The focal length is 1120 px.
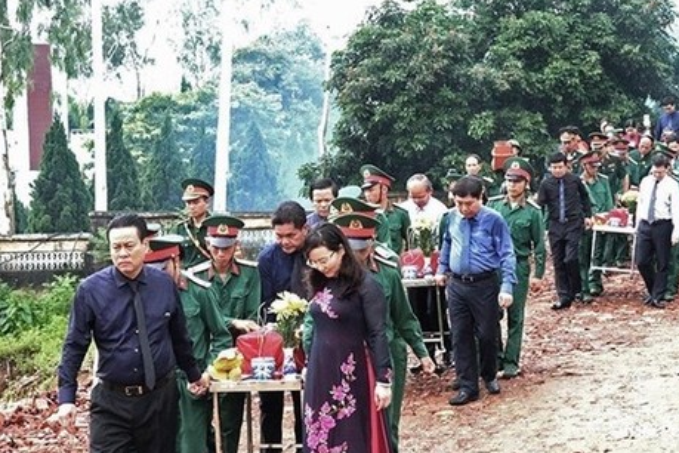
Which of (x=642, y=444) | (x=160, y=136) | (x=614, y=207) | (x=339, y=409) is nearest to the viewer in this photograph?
(x=339, y=409)

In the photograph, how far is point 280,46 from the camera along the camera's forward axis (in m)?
50.8

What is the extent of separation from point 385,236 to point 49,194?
21439 mm

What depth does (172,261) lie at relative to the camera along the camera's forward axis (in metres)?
6.39

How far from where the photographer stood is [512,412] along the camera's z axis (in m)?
8.60

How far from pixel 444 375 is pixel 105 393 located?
15.8 ft

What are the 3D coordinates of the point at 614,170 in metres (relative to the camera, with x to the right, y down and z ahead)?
(3.85, -0.78, 15.57)

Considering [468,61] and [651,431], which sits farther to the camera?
[468,61]

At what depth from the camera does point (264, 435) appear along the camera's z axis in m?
7.33

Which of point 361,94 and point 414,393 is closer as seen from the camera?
point 414,393

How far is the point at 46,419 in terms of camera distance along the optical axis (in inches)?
484

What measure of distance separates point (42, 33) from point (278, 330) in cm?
2667

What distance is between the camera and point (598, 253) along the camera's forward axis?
46.7 feet

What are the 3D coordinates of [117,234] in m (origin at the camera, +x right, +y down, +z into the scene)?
(-1.11, 0.04, 5.72)

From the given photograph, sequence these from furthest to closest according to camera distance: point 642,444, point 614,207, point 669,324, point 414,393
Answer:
1. point 614,207
2. point 669,324
3. point 414,393
4. point 642,444

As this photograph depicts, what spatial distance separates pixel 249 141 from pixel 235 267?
4126cm

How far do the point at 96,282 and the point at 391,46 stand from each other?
51.2ft

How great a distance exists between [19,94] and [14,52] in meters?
1.15

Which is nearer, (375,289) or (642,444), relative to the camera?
(375,289)

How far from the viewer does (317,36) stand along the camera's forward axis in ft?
173

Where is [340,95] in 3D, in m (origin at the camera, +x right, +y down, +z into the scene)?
(0.03, -2.46, 21.29)

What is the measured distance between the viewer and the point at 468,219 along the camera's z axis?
871 cm

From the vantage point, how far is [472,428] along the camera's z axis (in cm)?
829
